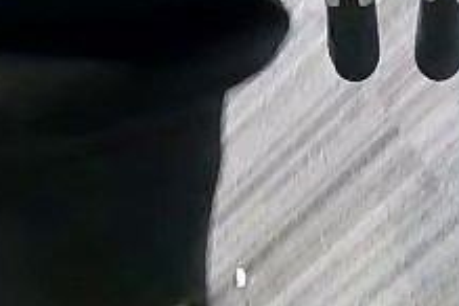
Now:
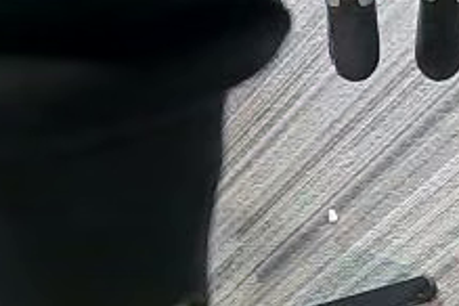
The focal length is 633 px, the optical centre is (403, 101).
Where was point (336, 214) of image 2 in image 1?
[245, 276]
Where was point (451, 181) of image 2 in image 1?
[367, 239]
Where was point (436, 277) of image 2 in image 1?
out of view
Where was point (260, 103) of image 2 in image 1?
hidden
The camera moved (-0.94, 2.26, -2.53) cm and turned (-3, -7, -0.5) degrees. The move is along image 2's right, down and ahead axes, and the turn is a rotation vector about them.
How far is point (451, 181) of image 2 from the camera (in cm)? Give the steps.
In image 1: (367, 239)
Lens distortion: small
With the camera's turn undone = (367, 239) rotated by (3, 7, 0.5) degrees = (443, 205)
Disparity in y = 205 − 181 = 24 px
Pixels from centre = 205 − 101 = 104 px
Depth = (focal length × move down − pixels from centre × move ahead) / disparity = (633 × 2.26 − 104 × (-2.53)) / 24 = (1430.58 − (-263.12)) / 24 = 1693.7 / 24 = 70.6 cm
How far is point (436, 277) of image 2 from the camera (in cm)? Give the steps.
In image 1: out of view, so can't triangulate
Depth ≈ 70.0 cm
